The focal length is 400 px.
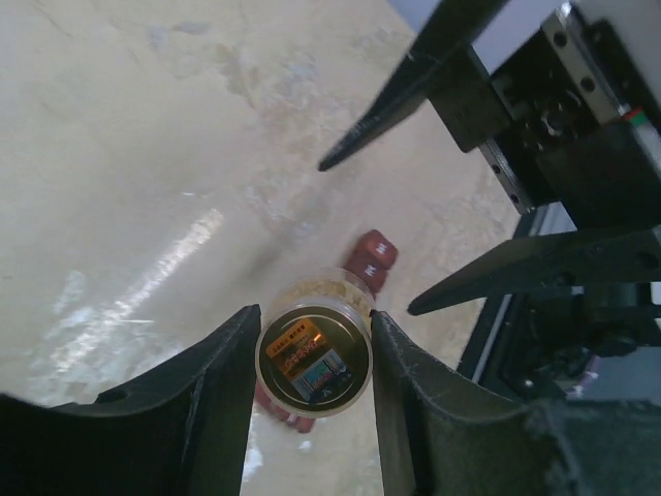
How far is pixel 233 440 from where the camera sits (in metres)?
0.105

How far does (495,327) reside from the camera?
494 millimetres

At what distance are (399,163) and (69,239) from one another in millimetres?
346

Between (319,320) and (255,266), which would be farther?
(255,266)

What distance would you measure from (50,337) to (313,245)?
0.728 feet

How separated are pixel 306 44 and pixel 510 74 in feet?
1.133

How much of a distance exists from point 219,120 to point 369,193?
0.173 meters

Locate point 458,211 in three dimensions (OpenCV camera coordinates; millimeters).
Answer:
(155, -51, 516)

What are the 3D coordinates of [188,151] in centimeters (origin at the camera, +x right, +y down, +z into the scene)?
(-13.3, -8.9, 35.8)

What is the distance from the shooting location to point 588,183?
168 mm

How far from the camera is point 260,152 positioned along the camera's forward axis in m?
0.395

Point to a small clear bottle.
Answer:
[313,357]

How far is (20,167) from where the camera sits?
0.954 ft

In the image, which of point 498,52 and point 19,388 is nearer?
point 19,388

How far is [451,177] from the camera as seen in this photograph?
1.733 ft

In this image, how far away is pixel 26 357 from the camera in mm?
263

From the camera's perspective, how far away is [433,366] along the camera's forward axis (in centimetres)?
9.2

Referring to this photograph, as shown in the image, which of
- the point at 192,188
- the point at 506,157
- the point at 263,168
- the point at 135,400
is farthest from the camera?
the point at 263,168
